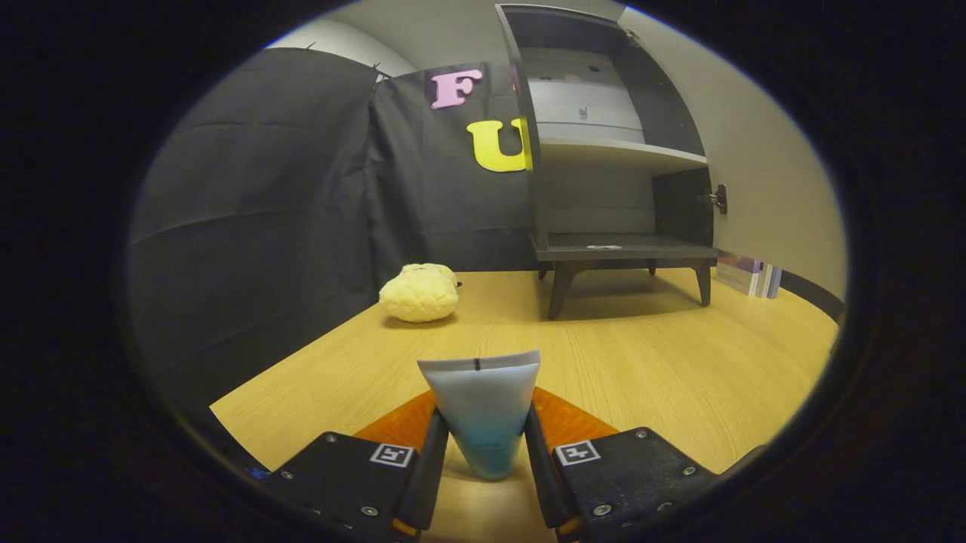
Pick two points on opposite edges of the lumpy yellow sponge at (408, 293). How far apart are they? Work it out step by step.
Real size ≈ 12.9 cm
Edges: (379, 293), (458, 293)
Size in the image = 458 - 379 = 79 px
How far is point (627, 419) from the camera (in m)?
0.15
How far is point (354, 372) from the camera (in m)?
0.24
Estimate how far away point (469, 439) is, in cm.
10.2
